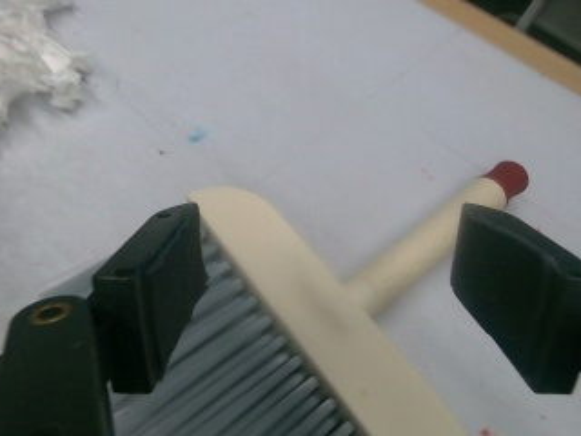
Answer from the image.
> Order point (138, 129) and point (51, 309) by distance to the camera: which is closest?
point (51, 309)
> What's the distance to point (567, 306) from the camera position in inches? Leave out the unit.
2.7
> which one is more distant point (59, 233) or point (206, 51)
point (206, 51)
